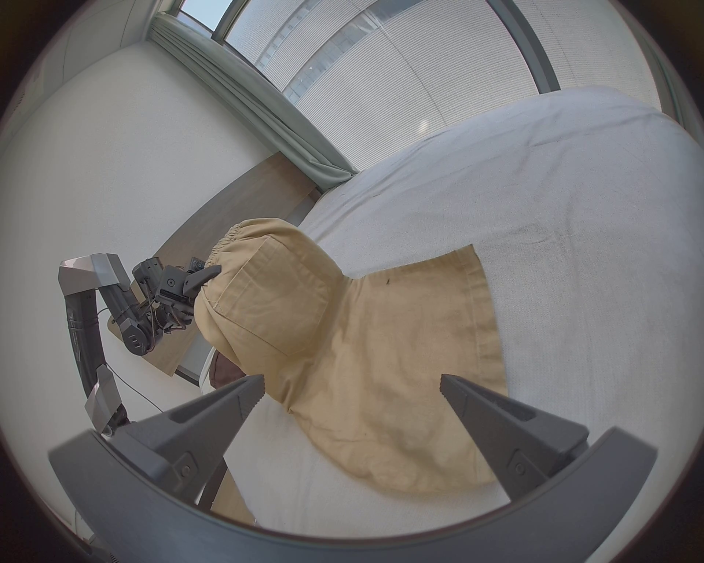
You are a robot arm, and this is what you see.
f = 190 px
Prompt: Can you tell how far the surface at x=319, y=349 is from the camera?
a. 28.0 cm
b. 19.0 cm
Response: a.

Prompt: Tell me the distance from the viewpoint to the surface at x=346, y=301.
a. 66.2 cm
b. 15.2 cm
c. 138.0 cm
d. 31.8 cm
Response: d.

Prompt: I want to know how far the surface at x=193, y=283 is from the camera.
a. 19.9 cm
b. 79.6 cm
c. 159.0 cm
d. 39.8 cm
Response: a.

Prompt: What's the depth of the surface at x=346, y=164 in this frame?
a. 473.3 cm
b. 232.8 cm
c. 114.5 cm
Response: c.

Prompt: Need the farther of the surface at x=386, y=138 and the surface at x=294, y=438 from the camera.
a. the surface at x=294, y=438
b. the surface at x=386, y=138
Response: b.

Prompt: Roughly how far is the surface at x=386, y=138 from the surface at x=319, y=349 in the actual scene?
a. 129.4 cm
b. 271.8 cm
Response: a.

